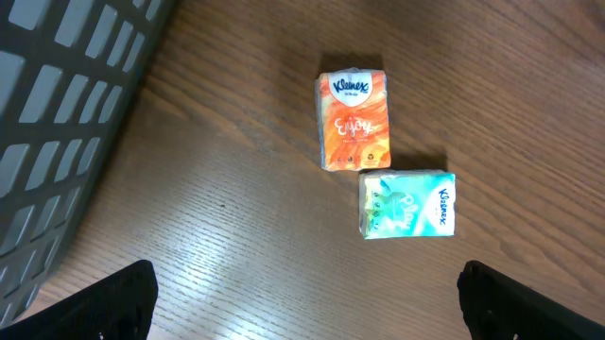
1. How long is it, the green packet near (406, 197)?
73 mm.
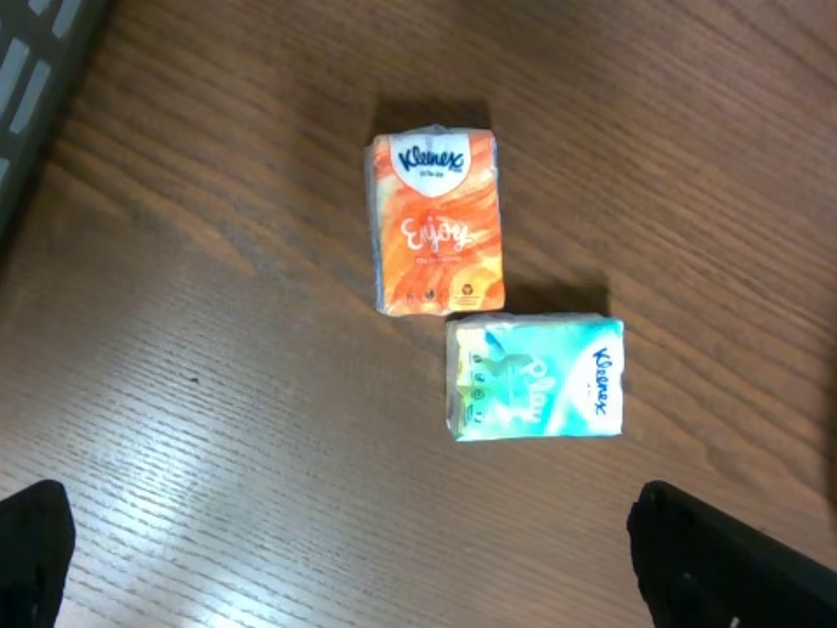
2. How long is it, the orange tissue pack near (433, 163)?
76 mm.
